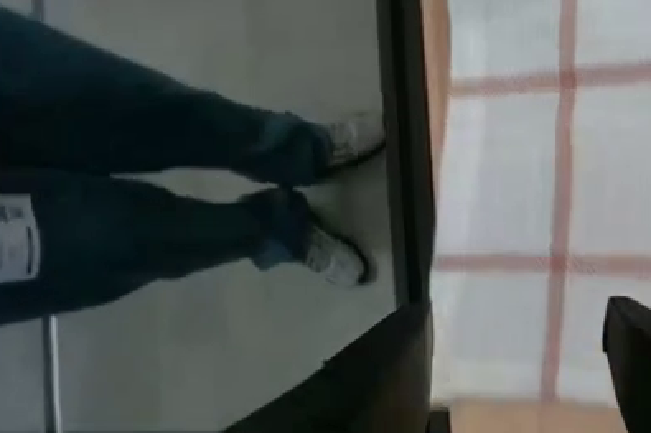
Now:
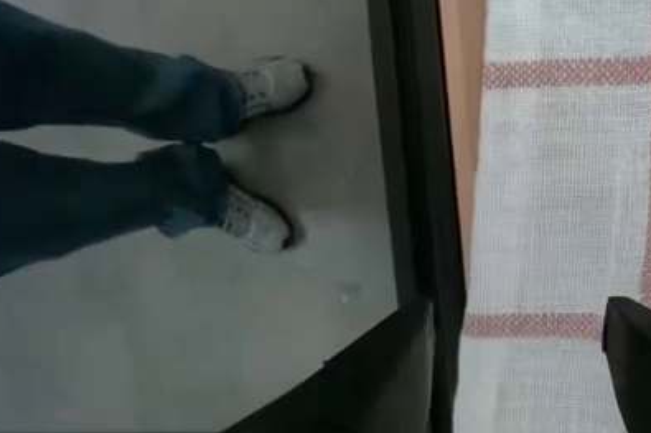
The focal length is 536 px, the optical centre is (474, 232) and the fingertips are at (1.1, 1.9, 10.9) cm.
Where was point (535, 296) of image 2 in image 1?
[482, 241]
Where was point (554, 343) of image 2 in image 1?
[495, 274]
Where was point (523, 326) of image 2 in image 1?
[474, 263]
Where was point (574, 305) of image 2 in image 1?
[509, 248]
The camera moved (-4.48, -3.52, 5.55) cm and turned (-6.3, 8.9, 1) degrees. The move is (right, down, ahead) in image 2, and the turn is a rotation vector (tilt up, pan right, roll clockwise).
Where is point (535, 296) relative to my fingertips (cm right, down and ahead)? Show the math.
Match in image 1: (482, 241)
Lens distortion: small
Without the rotation = (482, 241) rotated by (6.3, -8.9, -1) degrees = (398, 182)
Parallax in x = 398 - 535 = -137 px
Pixels from centre = 398 - 474 = -76 px
Depth = (focal length * move right - pixels from centre * move ahead) / parallax = (536 * (-4.48) - (-76) * 5.55) / (-137) = (-2401.28 - (-421.8)) / (-137) = -1979.48 / (-137) = 14.4 cm
Right of the camera = (x - centre x) * depth / focal length = (535 - 474) * 14.4 / 536 = 1.6 cm
Down from the camera = (y - centre y) * depth / focal length = (296 - 232) * 14.4 / 536 = 1.7 cm
Offset = (right, down, depth) - fingertips = (1.6, 1.7, 14.4) - (1.1, 1.9, 10.9) = (0.5, -0.2, 3.5) cm
Between the fingers? no
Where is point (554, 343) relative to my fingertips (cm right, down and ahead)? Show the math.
Match in image 1: (495, 274)
Lens distortion: small
Without the rotation = (495, 274) rotated by (6.3, -8.9, -1) degrees = (412, 215)
Parallax in x = 412 - 554 = -142 px
Pixels from centre = 412 - 474 = -62 px
Depth = (focal length * move right - pixels from centre * move ahead) / parallax = (536 * (-4.48) - (-62) * 5.55) / (-142) = (-2401.28 - (-344.1)) / (-142) = -2057.18 / (-142) = 14.5 cm
Right of the camera = (x - centre x) * depth / focal length = (554 - 474) * 14.5 / 536 = 2.2 cm
Down from the camera = (y - centre y) * depth / focal length = (343 - 232) * 14.5 / 536 = 3.0 cm
Offset = (right, down, depth) - fingertips = (2.2, 3.0, 14.5) - (1.1, 1.9, 10.9) = (1.1, 1.1, 3.6) cm
Between the fingers? no
